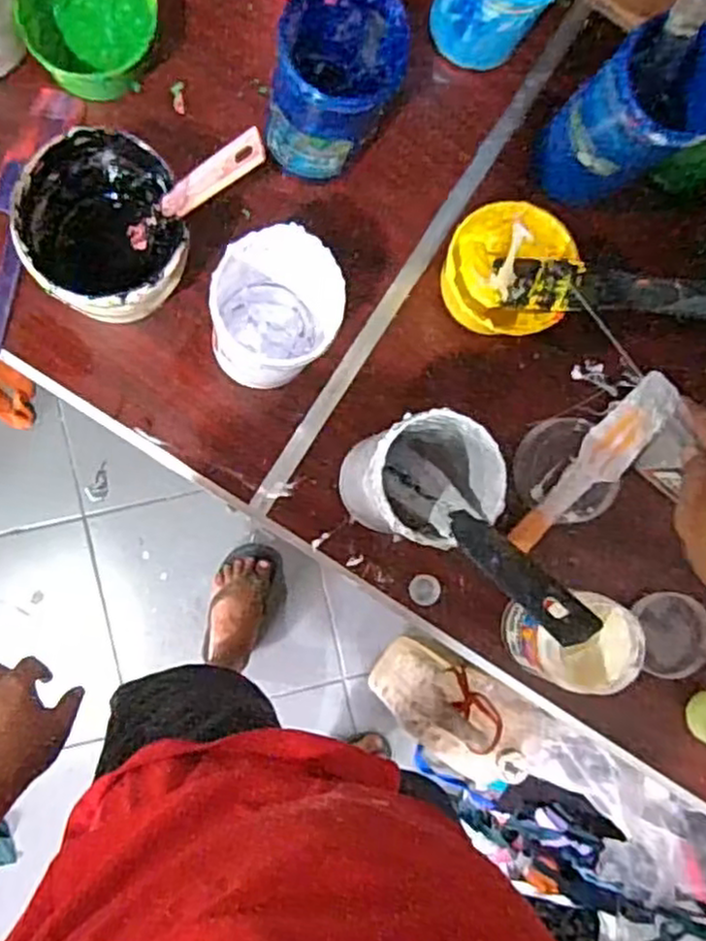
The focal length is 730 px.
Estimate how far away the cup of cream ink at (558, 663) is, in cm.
64.6
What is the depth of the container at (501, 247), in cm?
65.3
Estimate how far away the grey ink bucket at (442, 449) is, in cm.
60.5
